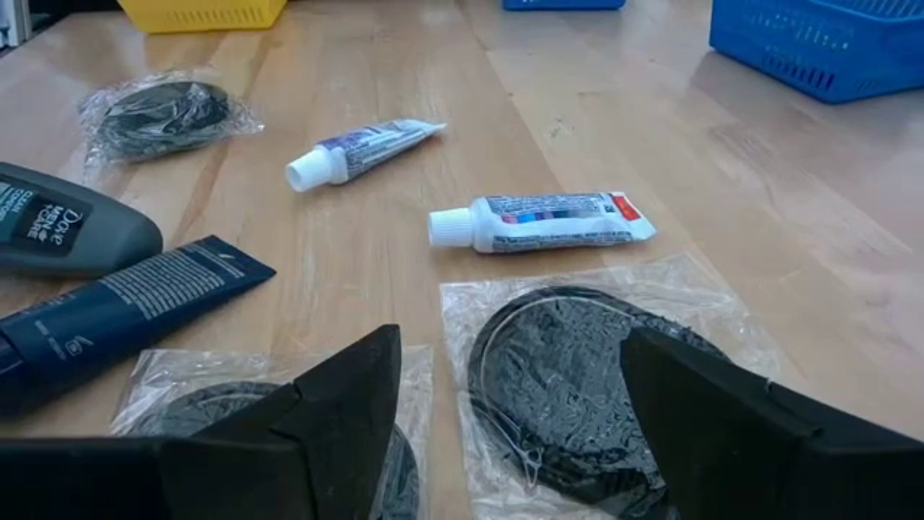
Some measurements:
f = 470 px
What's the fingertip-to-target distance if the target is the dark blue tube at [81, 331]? 0.149m
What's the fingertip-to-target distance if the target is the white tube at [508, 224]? 0.102m
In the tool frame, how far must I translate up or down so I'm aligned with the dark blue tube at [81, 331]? 0.021m down
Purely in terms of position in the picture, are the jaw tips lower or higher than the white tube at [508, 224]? lower
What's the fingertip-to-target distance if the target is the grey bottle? 0.194m
